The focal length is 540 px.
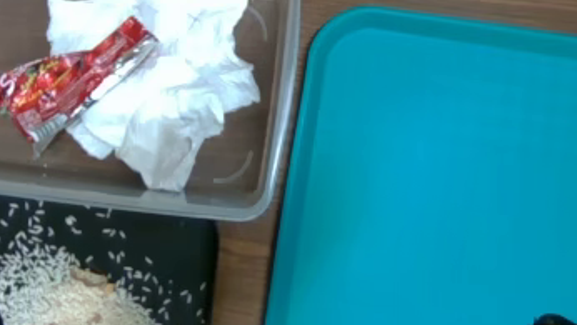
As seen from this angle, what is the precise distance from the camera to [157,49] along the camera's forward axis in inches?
16.10

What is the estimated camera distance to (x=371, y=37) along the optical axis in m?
0.432

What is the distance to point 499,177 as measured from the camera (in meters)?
0.430

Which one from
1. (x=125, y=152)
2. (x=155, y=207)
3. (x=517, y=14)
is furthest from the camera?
(x=517, y=14)

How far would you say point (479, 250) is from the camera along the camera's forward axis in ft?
1.405

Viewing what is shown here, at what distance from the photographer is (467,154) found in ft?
1.413

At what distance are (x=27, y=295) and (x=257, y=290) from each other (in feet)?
0.597

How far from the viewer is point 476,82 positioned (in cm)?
43.3

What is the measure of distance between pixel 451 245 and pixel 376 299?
72mm

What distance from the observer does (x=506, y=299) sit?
427 millimetres

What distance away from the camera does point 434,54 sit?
17.04 inches

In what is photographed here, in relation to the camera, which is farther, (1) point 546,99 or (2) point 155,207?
(1) point 546,99

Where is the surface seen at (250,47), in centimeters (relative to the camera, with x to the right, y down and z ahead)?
(-3.0, -9.2, 43.0)

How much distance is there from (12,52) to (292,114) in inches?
9.23

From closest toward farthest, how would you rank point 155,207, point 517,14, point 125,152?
1. point 155,207
2. point 125,152
3. point 517,14

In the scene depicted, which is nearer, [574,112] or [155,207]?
[155,207]

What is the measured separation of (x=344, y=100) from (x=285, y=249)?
12.5 centimetres

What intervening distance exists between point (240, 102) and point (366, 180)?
0.115 m

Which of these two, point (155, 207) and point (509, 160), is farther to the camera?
point (509, 160)

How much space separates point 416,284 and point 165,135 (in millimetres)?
224

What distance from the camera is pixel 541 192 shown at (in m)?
0.431

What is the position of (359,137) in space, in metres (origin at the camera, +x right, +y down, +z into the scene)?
(0.055, -0.020, 0.430)

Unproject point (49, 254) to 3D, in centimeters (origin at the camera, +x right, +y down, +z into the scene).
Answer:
(-19.0, 7.3, 42.5)
